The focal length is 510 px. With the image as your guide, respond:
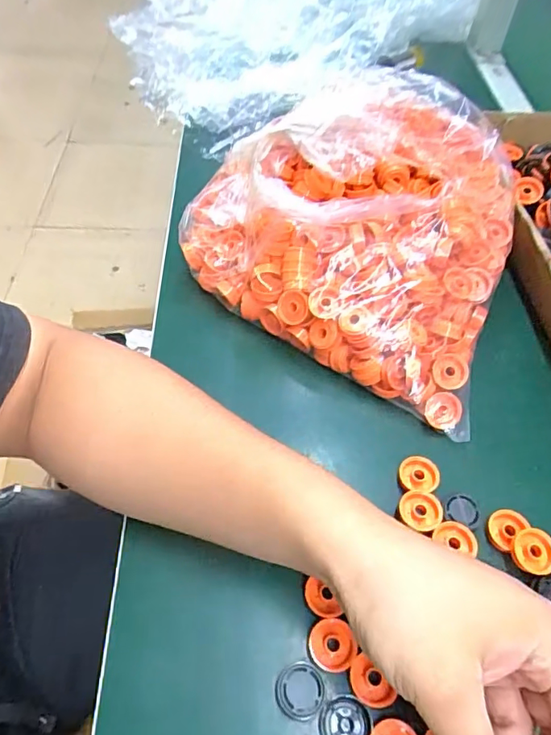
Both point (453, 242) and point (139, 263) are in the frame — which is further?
point (139, 263)

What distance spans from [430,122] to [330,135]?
0.370 feet

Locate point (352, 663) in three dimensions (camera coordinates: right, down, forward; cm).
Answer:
(4.1, 15.9, 27.3)

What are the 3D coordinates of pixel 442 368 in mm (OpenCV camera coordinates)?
(121, 1, 368)

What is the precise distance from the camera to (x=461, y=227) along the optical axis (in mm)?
382

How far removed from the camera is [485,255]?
0.395 m

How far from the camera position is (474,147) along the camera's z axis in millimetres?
430

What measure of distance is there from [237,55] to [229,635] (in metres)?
0.632

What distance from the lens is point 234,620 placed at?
0.950 ft

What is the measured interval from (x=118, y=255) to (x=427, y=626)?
1582mm

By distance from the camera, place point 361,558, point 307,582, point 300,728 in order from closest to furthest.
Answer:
1. point 361,558
2. point 300,728
3. point 307,582

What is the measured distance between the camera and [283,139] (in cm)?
40.3

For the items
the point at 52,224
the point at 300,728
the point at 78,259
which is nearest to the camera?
the point at 300,728

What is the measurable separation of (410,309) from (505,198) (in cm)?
14.9

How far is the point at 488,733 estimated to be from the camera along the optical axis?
7.79 inches

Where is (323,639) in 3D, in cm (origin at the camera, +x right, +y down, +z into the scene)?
(2.6, 15.0, 28.0)

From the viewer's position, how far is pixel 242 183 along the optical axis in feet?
1.359

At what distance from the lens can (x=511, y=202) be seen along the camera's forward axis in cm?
42.5

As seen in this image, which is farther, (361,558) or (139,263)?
(139,263)

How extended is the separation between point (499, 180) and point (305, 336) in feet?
0.700

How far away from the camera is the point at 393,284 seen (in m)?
0.361

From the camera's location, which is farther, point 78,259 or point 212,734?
point 78,259

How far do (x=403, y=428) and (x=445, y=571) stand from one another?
0.172 m
